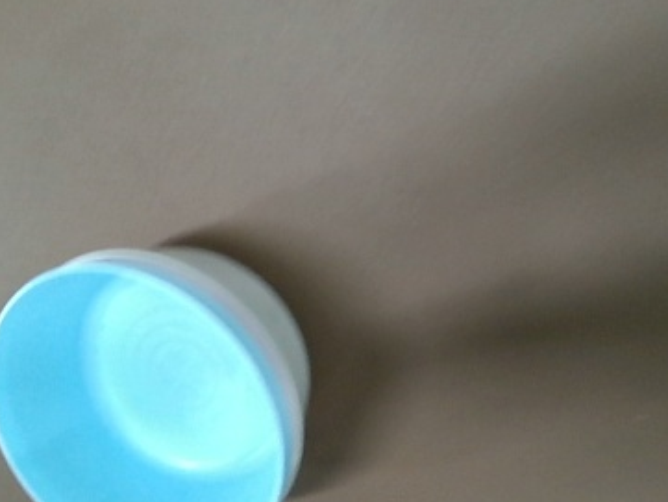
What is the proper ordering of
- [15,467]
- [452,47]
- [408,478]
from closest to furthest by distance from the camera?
[452,47]
[15,467]
[408,478]

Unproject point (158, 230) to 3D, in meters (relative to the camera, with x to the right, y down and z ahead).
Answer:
(-0.071, -0.008, 0.285)

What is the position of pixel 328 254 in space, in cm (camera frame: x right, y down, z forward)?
(-0.2, 0.1, 26.9)

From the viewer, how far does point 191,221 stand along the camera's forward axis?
0.920 feet

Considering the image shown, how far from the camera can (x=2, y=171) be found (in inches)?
11.77

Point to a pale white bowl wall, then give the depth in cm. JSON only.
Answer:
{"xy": [265, 317], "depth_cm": 25.7}

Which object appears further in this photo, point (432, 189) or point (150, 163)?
point (150, 163)

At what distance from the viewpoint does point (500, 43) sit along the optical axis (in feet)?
0.765

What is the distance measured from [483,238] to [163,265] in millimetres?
110

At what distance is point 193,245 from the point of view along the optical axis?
28.3 cm

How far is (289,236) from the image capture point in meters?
0.271

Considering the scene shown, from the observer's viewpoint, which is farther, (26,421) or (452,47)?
(26,421)

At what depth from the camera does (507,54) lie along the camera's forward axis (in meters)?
0.233

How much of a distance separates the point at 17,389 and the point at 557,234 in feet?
0.663

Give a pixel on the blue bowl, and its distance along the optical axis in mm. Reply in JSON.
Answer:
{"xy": [141, 425], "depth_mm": 293}

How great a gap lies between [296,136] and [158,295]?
3.23 inches

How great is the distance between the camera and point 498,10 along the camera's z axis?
0.231m

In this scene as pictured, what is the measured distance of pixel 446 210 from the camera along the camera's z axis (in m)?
0.252
